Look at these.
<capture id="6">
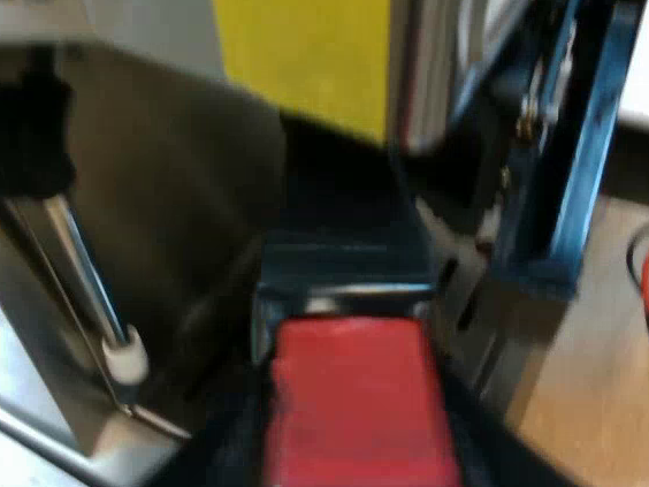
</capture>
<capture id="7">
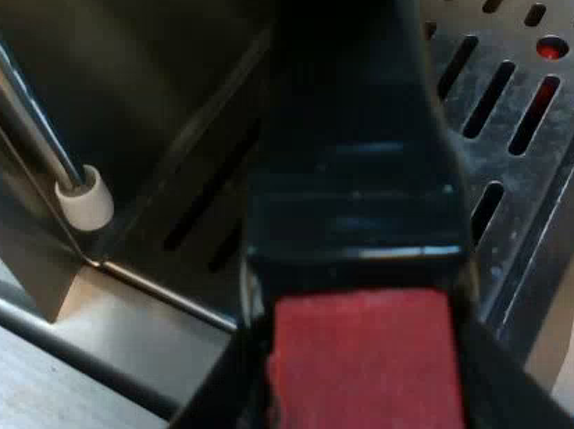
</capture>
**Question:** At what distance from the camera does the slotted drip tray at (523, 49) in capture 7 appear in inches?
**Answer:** 11.3 inches

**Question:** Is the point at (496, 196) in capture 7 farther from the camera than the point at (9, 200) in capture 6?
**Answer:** yes

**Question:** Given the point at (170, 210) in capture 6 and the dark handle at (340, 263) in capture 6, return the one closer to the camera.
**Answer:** the dark handle at (340, 263) in capture 6

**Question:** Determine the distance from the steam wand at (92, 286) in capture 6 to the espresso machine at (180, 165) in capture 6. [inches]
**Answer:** 2.1 inches

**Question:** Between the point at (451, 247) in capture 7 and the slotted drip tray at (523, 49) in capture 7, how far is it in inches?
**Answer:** 8.5 inches

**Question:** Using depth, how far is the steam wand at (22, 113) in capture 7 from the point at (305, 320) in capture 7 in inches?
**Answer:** 5.1 inches

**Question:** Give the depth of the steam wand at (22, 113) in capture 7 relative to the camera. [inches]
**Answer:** 7.8 inches

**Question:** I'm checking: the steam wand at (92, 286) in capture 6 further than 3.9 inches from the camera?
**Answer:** yes

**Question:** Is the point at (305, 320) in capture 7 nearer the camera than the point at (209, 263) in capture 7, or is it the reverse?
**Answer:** the point at (305, 320) in capture 7

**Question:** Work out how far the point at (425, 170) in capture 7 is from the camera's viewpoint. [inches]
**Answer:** 3.8 inches

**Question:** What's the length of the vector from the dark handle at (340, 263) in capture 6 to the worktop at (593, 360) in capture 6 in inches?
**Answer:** 11.0 inches

